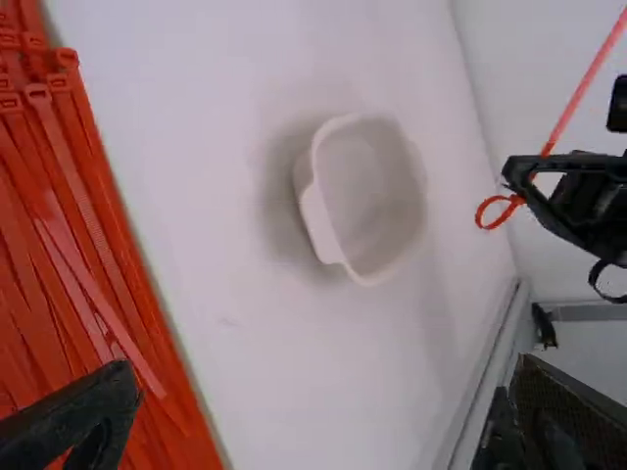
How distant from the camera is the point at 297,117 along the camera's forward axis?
0.342 m

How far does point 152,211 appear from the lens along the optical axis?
0.222m

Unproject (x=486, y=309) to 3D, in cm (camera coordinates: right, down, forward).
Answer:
(29.9, 12.9, 69.2)

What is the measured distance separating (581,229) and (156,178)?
0.286 meters

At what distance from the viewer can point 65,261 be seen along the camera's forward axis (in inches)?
6.83

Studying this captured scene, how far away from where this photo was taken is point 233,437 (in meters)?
0.241

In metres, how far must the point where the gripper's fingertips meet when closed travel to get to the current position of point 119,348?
0.137

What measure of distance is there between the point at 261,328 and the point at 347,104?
0.263 meters

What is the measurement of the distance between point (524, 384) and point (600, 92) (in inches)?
34.87

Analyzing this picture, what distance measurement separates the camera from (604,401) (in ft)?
0.225

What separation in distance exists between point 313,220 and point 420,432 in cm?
30.5

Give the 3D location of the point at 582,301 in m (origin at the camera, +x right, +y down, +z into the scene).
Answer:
(0.577, 0.139, 0.839)

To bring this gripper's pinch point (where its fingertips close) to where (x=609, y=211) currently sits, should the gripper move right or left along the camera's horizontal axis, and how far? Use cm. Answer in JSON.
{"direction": "right", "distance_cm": 19.7}

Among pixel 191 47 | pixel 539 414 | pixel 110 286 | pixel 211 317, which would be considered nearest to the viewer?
pixel 539 414

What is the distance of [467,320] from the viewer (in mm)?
607

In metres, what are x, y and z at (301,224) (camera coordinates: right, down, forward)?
(-0.018, -0.012, 0.324)

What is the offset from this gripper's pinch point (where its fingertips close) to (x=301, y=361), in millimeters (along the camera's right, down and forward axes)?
(-17, 62, 205)

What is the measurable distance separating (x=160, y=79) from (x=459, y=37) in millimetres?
817

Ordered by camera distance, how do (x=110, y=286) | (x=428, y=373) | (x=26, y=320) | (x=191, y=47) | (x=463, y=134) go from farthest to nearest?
(x=463, y=134) > (x=428, y=373) > (x=191, y=47) > (x=110, y=286) > (x=26, y=320)

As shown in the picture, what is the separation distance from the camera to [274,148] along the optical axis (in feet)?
1.027

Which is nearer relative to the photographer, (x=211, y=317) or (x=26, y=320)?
(x=26, y=320)

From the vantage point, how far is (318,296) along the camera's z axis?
328mm

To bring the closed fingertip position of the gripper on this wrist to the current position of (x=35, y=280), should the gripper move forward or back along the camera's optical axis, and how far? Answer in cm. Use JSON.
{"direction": "forward", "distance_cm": 6.8}

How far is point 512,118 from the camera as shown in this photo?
84.2cm

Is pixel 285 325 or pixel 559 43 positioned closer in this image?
pixel 285 325

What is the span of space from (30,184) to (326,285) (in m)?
0.227

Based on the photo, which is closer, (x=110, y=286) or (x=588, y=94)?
(x=110, y=286)
